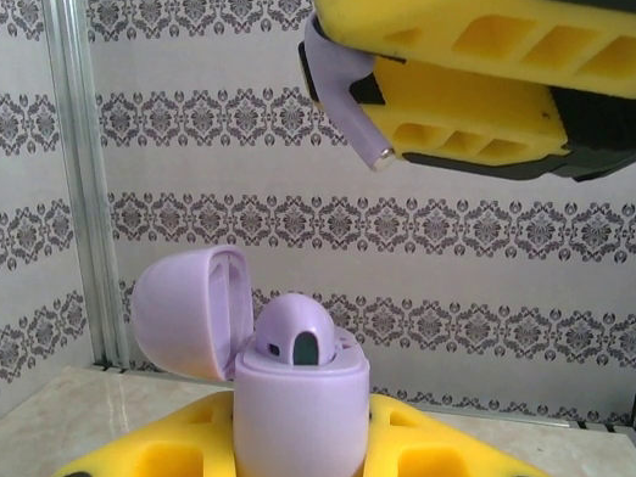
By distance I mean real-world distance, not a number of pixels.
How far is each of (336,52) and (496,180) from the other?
516mm

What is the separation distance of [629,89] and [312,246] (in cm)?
54.7

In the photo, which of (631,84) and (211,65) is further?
(211,65)

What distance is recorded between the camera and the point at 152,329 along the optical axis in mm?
75

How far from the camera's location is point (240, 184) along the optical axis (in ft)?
2.069

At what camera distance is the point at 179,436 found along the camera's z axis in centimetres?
7.3

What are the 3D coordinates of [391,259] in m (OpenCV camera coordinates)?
(0.093, 0.027, 0.616)

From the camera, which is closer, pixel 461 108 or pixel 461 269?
pixel 461 108

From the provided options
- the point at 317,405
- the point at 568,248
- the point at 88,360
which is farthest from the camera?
the point at 88,360

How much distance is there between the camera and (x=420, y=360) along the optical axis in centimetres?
64.3

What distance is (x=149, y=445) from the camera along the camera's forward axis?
0.070m

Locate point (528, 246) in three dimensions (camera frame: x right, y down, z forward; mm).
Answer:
(249, 10, 579)

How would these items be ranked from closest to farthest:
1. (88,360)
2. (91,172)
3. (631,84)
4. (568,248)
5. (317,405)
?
(317,405) → (631,84) → (568,248) → (91,172) → (88,360)

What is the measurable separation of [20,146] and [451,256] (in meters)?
0.543

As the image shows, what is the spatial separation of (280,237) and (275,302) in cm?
56.6

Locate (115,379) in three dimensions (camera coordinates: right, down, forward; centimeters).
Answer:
(-27.5, 19.0, 63.1)

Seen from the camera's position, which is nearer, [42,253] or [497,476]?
[497,476]

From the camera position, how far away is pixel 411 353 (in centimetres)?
64.3

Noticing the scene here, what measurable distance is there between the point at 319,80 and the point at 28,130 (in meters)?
0.603

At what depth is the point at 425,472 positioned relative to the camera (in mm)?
71

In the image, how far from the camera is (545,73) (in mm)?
89

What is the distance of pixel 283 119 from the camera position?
0.599 m

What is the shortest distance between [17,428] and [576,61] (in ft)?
2.090
